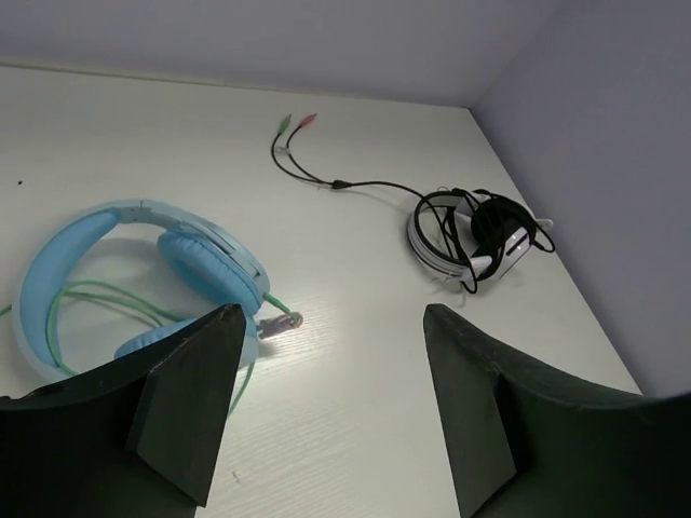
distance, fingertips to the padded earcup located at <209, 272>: 10.3 in.
